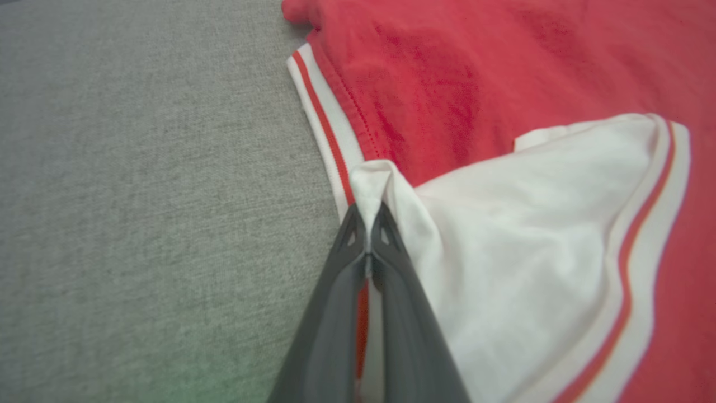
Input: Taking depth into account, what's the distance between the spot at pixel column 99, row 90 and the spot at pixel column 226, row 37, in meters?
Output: 0.064 meters
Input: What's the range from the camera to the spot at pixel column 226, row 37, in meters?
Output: 0.142 meters
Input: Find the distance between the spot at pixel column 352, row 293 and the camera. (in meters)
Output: 0.068 meters
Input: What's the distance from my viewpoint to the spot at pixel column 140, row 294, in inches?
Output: 3.2 inches
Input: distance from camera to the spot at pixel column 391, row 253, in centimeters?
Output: 7.6 centimeters
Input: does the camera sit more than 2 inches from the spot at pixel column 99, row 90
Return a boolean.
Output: true
